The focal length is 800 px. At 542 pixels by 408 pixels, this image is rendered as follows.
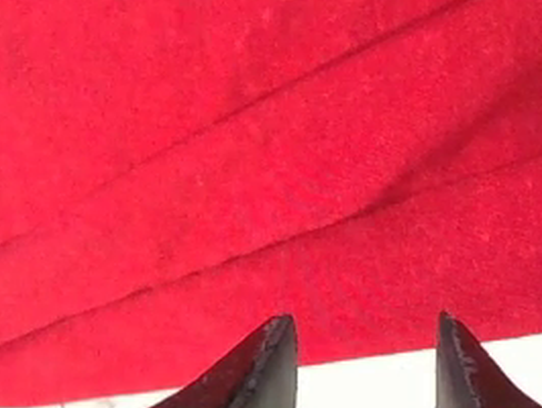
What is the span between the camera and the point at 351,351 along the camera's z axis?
0.237 m

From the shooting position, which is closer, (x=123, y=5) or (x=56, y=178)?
(x=123, y=5)

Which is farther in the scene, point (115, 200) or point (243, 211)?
point (115, 200)

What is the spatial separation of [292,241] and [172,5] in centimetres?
8.2

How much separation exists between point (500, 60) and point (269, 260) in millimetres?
99

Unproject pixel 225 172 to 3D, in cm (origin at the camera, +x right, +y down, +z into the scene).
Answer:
(-1.4, -1.0, 25.5)

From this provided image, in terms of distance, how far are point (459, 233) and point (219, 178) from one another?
84mm

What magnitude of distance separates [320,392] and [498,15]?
5.18 inches

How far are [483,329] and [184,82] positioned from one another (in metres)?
0.122

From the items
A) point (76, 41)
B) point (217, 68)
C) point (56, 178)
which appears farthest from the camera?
point (56, 178)

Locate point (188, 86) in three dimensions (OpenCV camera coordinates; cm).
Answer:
(-2.5, -3.6, 25.9)

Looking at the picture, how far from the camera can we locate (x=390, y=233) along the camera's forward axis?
221 millimetres

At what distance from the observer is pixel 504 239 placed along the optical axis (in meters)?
0.199

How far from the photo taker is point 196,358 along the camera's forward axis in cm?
28.6

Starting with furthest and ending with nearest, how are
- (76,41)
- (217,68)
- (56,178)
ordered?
(56,178), (76,41), (217,68)

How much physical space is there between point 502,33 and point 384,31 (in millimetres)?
34

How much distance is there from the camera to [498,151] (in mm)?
195

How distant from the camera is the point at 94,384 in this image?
32.7 centimetres

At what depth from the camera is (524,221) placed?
194 millimetres

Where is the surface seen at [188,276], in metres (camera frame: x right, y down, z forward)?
(-0.027, 0.025, 0.278)

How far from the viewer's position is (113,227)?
0.295m

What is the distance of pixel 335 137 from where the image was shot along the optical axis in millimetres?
226
